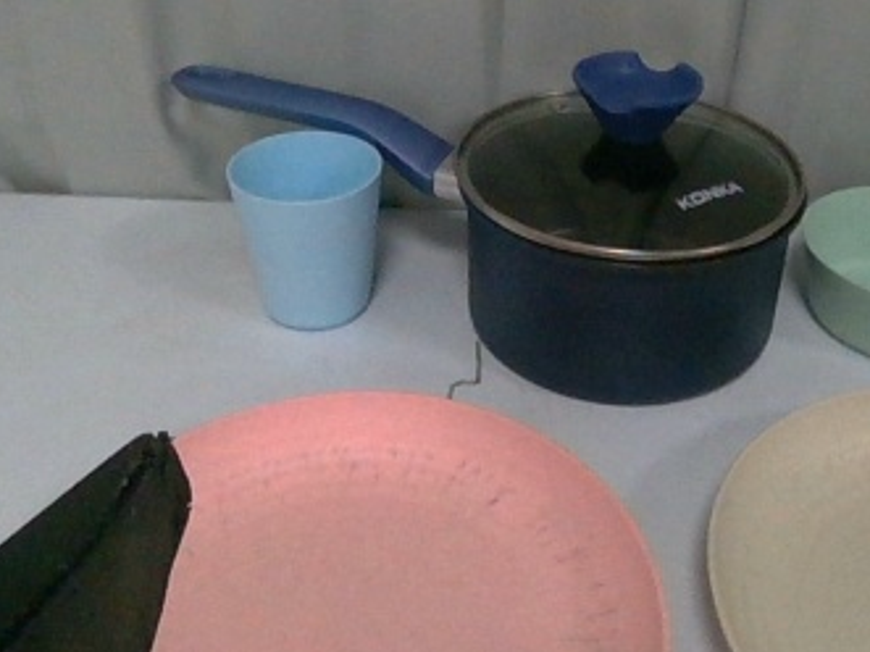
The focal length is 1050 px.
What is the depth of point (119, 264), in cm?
59.4
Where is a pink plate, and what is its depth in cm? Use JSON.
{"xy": [416, 629], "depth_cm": 38.7}
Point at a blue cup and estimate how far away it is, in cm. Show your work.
Position in the image: (311, 261)
Endpoints: (304, 132), (304, 327)
Size in the image = 327 - 132 = 195 px
Physical size ≈ 10.2 cm
Depth = focal length * physical size / size in the image = 1050 * 10.2 / 195 = 54.9 cm
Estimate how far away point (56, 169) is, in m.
0.642
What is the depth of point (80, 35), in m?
0.569
